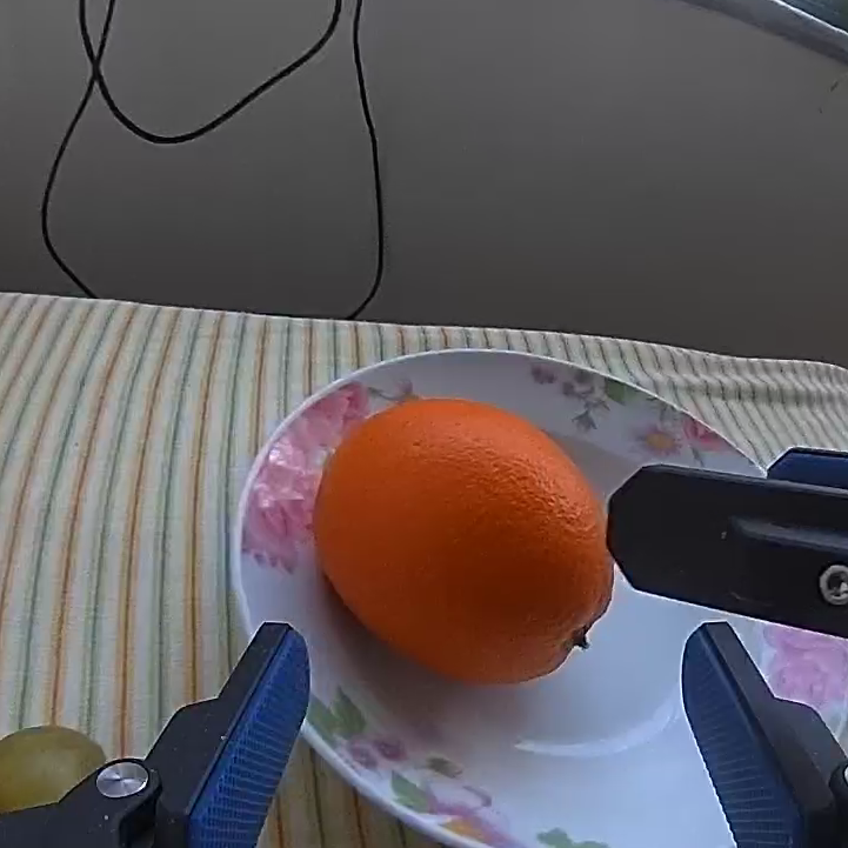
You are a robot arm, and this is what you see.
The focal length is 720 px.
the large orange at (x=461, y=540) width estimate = 0.072 m.
